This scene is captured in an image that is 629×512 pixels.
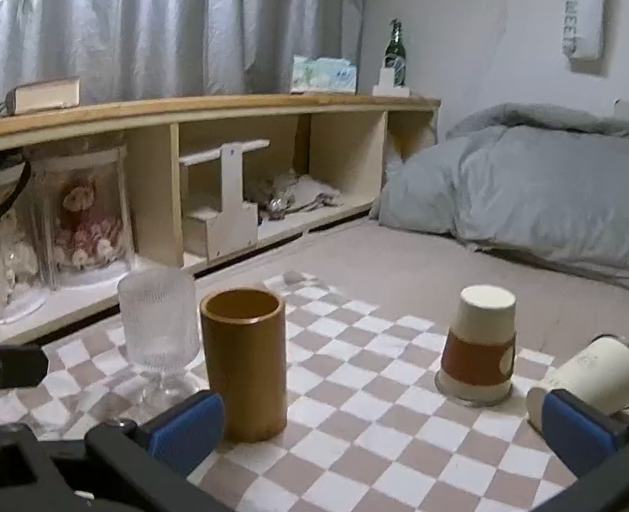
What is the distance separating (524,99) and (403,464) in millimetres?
1293

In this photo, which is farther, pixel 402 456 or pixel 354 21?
pixel 354 21

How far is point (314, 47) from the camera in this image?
4.705 ft

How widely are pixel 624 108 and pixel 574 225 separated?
1.640 ft

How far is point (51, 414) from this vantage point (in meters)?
0.46

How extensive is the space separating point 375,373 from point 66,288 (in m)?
0.54

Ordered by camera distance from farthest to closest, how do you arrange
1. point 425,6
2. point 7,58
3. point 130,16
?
point 425,6, point 130,16, point 7,58

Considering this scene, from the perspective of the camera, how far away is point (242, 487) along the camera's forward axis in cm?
35.9

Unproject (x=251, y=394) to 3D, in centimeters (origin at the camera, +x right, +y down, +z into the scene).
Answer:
(-5.4, 11.3, 39.6)

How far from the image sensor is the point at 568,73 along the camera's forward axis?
124.7 centimetres

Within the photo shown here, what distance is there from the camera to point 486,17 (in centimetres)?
134.8

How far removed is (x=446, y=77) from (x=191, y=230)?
1.02 meters

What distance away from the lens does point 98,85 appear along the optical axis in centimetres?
94.9

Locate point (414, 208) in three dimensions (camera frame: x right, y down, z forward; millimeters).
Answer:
(240, -116, 1178)

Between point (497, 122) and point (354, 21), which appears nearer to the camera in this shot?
point (497, 122)

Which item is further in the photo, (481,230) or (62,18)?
(481,230)

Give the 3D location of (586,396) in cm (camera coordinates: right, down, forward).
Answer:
(23.9, 12.6, 37.8)

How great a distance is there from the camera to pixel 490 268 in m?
1.01

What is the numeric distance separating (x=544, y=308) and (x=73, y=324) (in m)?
0.80

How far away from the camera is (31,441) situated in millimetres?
76

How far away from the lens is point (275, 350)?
0.40 metres

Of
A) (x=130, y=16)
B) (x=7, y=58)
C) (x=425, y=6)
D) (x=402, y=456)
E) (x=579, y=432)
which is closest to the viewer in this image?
(x=579, y=432)

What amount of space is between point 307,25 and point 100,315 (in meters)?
1.08
